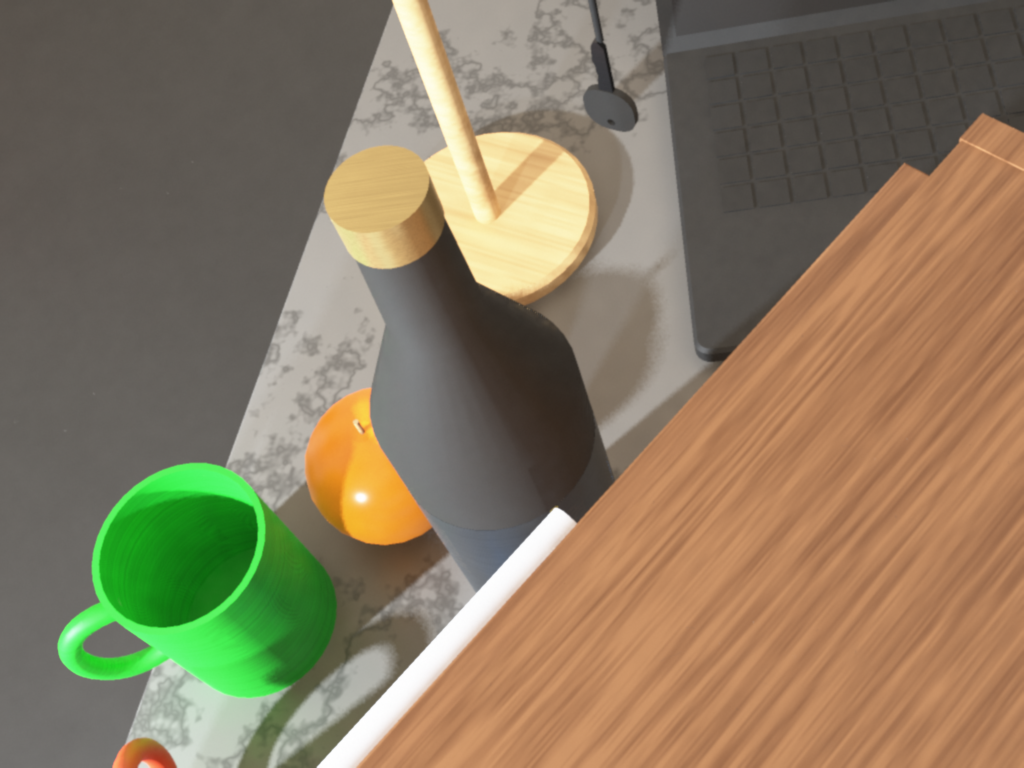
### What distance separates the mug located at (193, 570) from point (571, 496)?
about 9.8 inches

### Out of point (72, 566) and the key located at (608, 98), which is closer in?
the key located at (608, 98)

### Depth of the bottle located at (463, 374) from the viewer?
about 15.6 inches

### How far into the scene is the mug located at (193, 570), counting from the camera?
about 24.5 inches

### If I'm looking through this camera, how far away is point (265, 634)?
about 21.9 inches

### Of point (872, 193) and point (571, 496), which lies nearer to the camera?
point (571, 496)

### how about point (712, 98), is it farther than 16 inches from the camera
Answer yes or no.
yes

